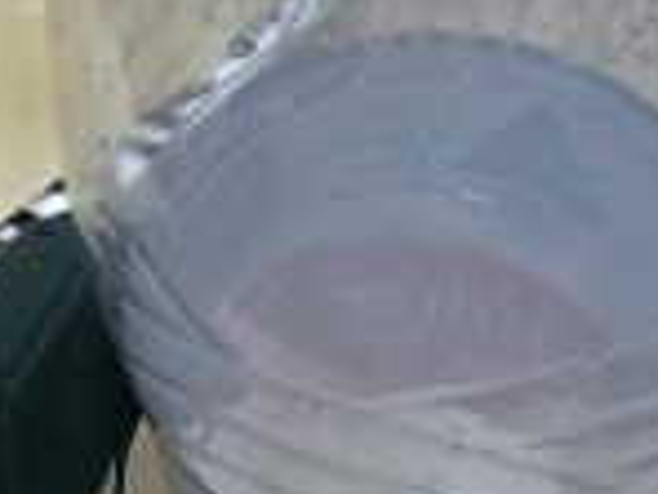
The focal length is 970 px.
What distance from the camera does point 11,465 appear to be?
70 mm

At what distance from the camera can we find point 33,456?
0.07m

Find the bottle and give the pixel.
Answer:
[473, 220]

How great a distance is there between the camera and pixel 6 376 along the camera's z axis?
0.07 m

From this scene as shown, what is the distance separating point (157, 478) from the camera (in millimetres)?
251
